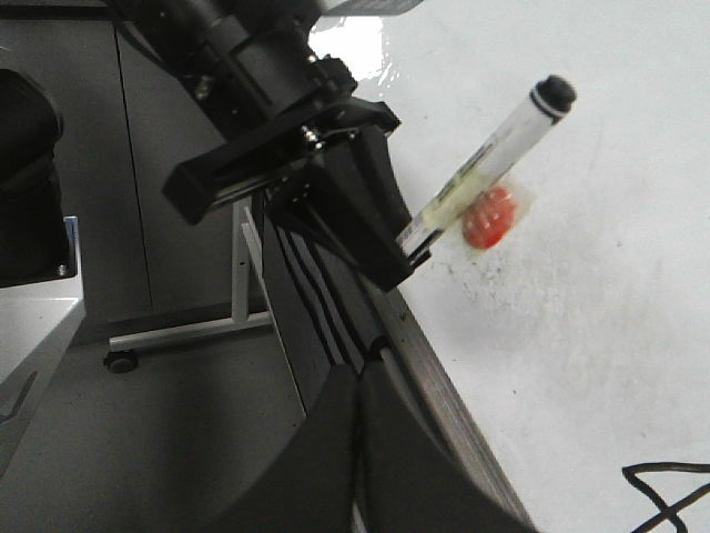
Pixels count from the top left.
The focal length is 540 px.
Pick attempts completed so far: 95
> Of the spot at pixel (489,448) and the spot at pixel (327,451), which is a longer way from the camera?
The spot at pixel (489,448) is further away.
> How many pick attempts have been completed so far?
95 pick attempts
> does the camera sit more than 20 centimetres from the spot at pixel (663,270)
yes
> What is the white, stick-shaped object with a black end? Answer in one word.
Marker
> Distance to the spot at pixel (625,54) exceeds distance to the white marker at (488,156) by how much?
Depth difference is 11.6 centimetres.
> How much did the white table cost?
Can't tell from the photo.
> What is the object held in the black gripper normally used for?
It is normally used for writing or drawing on a surface.
